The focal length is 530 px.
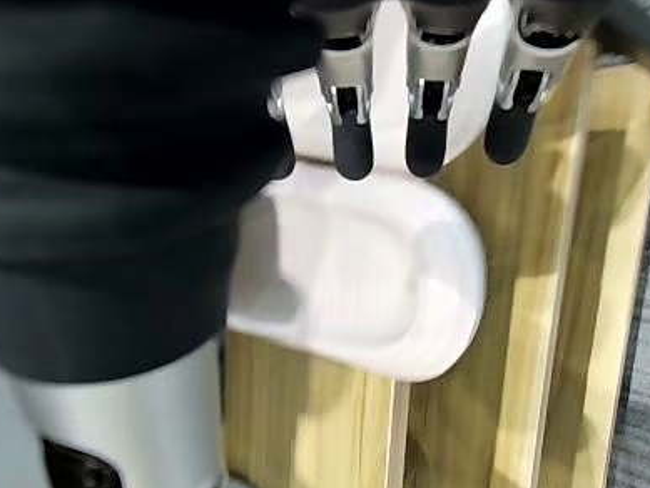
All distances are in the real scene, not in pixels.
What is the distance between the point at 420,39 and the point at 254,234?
17.6 cm

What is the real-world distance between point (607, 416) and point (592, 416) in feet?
0.044

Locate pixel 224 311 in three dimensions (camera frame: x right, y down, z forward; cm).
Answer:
(-1.5, 1.0, 7.8)

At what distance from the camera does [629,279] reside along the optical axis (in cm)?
49.8

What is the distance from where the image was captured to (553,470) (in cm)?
53.9

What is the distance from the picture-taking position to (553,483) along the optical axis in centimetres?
54.0

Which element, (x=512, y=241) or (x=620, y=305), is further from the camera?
(x=620, y=305)

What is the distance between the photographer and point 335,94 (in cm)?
13.5

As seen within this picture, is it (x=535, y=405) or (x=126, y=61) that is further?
(x=535, y=405)

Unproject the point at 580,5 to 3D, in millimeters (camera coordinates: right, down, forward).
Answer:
(36, -33, 76)

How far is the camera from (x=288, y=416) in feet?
1.087

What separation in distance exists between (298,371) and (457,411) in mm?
165

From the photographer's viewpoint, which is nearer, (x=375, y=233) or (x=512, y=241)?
(x=375, y=233)

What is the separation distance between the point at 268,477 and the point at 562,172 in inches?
11.29

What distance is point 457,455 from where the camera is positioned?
0.417 metres

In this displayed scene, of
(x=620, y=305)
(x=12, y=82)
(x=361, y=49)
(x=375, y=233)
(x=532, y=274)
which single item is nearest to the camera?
(x=12, y=82)

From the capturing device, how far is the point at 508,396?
38.9cm

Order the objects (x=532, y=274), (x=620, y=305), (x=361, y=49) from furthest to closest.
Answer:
(x=620, y=305), (x=532, y=274), (x=361, y=49)

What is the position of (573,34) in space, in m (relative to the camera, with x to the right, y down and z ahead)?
(0.043, -0.036, 0.092)

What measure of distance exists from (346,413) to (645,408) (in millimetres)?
448

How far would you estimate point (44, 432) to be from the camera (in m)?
0.069

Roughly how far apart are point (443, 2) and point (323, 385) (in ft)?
0.869

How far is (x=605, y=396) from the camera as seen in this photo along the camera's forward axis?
1.675ft
